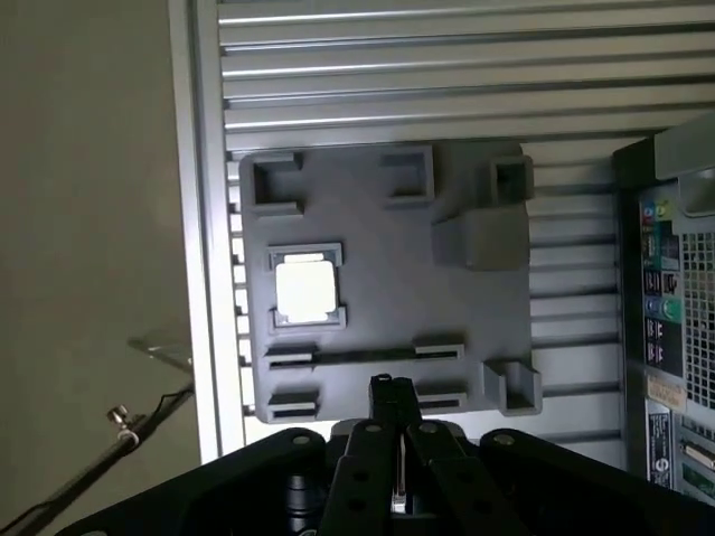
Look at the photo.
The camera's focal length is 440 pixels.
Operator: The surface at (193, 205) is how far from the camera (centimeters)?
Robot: Looks like 33.9 centimeters.
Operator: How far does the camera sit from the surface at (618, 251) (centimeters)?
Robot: About 33.8 centimeters from the camera.
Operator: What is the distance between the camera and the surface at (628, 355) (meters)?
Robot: Close to 0.333 meters.
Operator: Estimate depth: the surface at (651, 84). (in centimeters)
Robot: About 34.3 centimeters from the camera.
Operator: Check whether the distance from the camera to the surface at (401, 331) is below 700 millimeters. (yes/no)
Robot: Yes
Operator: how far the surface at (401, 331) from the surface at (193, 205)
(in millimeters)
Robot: They're about 188 millimeters apart.
